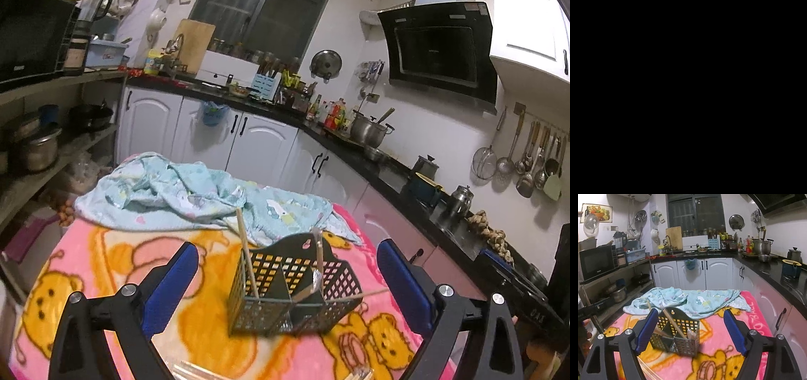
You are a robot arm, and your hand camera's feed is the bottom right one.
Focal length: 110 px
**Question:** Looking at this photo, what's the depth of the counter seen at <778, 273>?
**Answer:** 0.472 meters

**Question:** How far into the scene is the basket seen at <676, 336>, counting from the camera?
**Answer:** 0.289 meters

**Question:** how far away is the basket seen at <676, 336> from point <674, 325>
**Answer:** 0.033 meters

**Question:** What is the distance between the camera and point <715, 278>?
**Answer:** 1.531 meters

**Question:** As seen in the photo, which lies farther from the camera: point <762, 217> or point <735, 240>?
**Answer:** Point <735, 240>

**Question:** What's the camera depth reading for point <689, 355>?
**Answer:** 0.308 meters

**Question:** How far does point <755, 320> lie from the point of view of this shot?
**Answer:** 0.409 meters

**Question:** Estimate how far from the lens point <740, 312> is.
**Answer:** 0.488 meters

